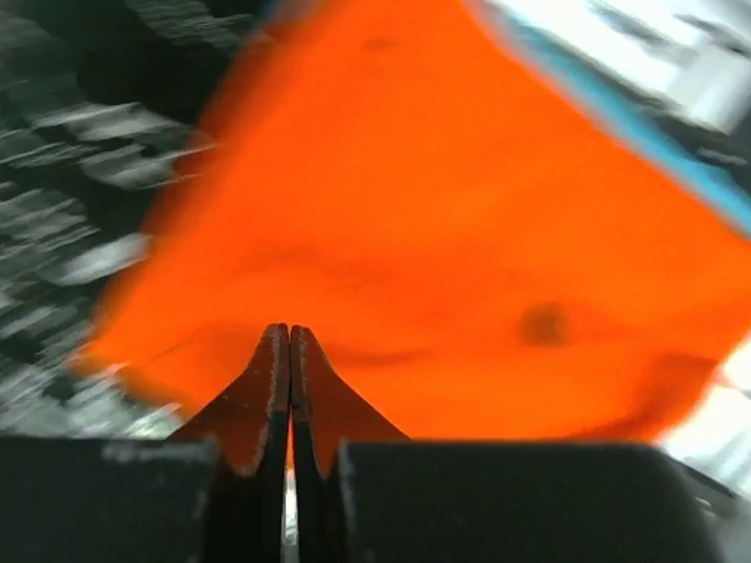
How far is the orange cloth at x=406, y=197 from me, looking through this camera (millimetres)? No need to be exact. 231 mm
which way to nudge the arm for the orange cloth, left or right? right
